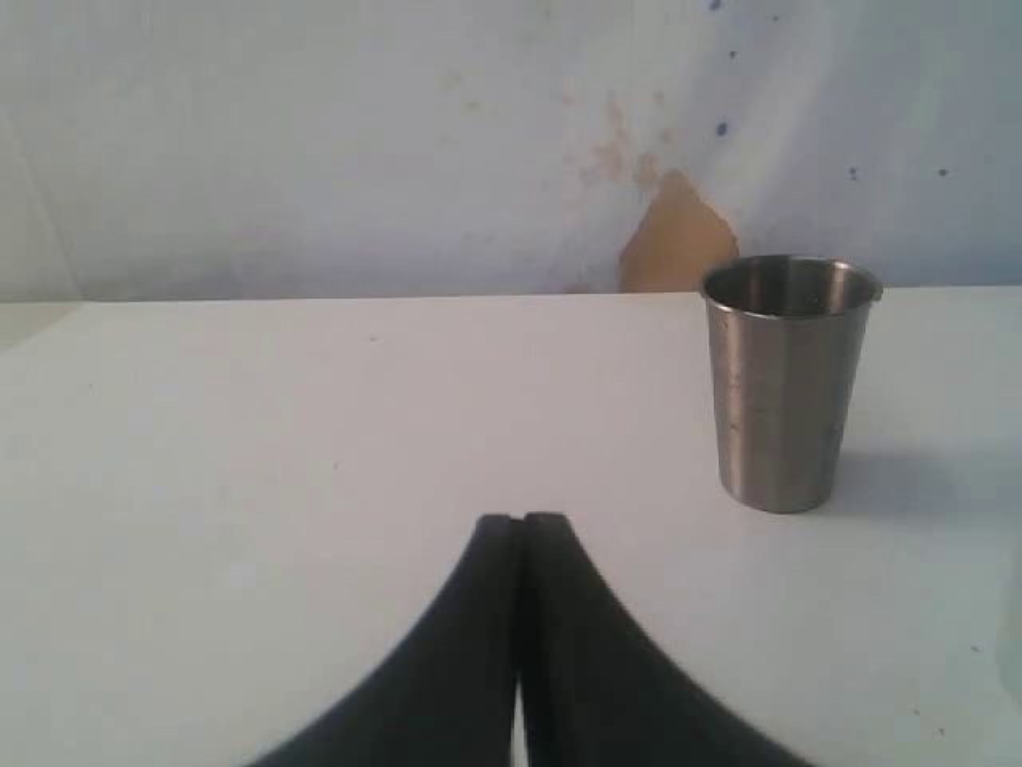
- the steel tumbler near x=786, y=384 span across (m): 0.07
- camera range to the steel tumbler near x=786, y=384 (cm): 39
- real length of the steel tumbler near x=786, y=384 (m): 0.14
